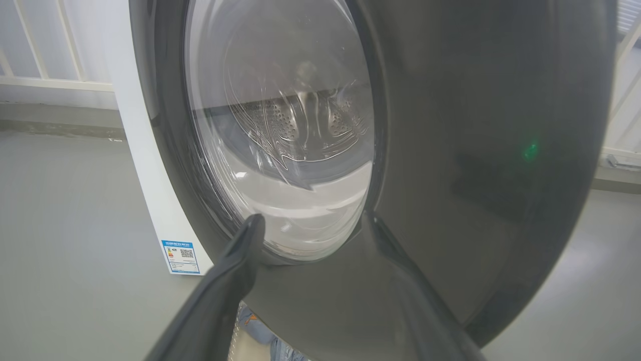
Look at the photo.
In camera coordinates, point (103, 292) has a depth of 52.0 centimeters.
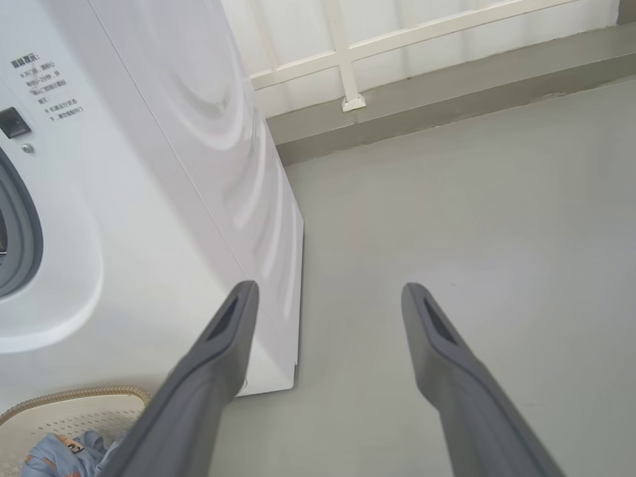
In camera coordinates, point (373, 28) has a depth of 97.4 centimeters.
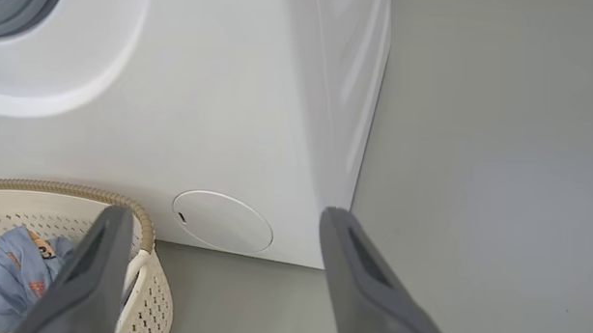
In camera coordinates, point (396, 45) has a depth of 75.4 centimeters.
